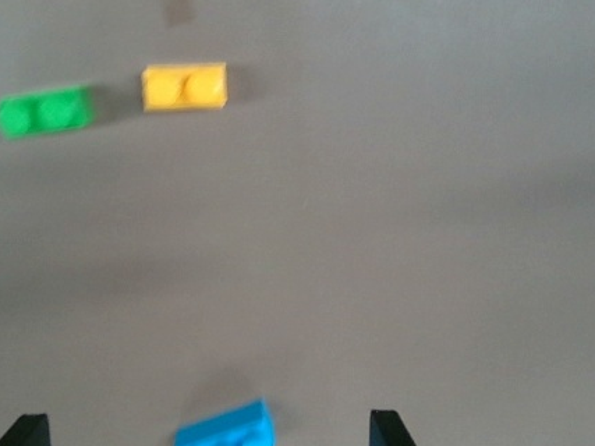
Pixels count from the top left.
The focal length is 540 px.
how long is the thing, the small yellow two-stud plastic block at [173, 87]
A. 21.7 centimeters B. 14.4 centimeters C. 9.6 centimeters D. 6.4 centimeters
D.
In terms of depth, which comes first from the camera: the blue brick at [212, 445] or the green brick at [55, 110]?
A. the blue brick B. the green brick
B.
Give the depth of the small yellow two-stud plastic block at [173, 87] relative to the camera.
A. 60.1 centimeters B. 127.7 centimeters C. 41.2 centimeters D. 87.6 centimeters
C.
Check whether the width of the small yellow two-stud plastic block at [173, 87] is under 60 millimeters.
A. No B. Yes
B.
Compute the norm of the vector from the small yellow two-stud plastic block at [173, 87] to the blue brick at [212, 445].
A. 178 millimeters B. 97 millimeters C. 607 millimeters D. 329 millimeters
D.
